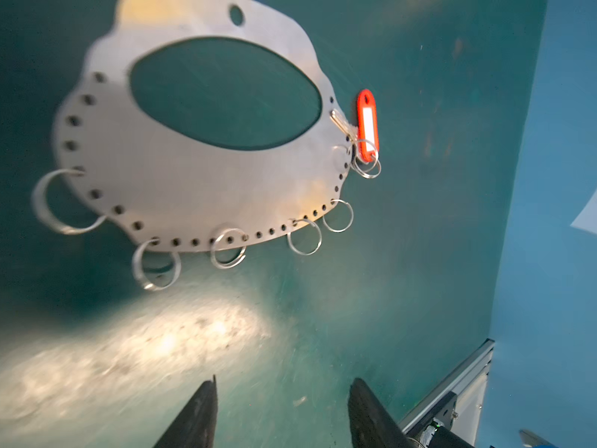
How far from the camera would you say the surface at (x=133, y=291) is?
It's about 4.5 inches away.
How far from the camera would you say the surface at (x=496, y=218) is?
It's about 17.9 inches away.
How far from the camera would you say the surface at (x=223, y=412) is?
It's about 5.9 inches away.
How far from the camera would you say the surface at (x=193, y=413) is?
It's about 2.7 inches away.
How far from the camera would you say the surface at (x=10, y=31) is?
It's about 3.4 inches away.
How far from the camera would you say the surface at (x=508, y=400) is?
It's about 20.8 inches away.
